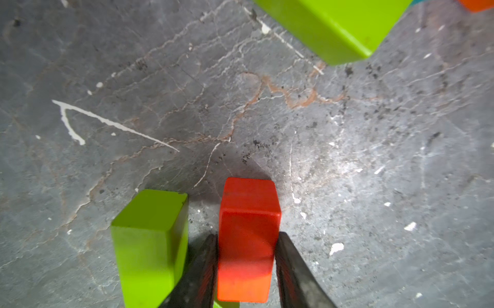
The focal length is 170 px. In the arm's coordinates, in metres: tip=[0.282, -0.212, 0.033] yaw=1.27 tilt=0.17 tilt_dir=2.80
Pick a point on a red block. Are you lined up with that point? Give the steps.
Red block: at (249, 211)
Spot straight below the gripper: (246, 246)
Offset right in the image ≈ 0.002 m
Offset up in the image ≈ 0.027 m
Image right, in the arm's axes = (cos(yaw), sin(yaw)) = (cos(1.27), sin(1.27)) = (0.296, 0.955)
Image up, in the arm's axes = (-sin(yaw), cos(yaw)) = (-0.955, 0.296)
Move = offset right · image right + offset up · image up = 0.002 · (0.296, 0.955) + 0.027 · (-0.955, 0.296) = (-0.025, 0.010) m
Goal = tip + move = (0.282, -0.212) + (-0.025, 0.010) = (0.257, -0.202) m
Length of the move = √((-0.025)² + 0.010²) = 0.027 m
Lined up (within 0.02 m)? 0.027 ≥ 0.02, so no
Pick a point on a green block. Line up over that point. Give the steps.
Green block: at (150, 227)
Spot straight below the gripper: (246, 246)
Offset right in the image ≈ -0.046 m
Offset up in the image ≈ 0.018 m
Image right, in the arm's axes = (cos(yaw), sin(yaw)) = (cos(1.27), sin(1.27)) = (0.296, 0.955)
Image up, in the arm's axes = (-sin(yaw), cos(yaw)) = (-0.955, 0.296)
Move = offset right · image right + offset up · image up = -0.046 · (0.296, 0.955) + 0.018 · (-0.955, 0.296) = (-0.031, -0.039) m
Goal = tip + move = (0.282, -0.212) + (-0.031, -0.039) = (0.251, -0.251) m
Length of the move = √((-0.031)² + (-0.039)²) = 0.050 m
Lined up to begin with (within 0.02 m)? 0.050 ≥ 0.02, so no
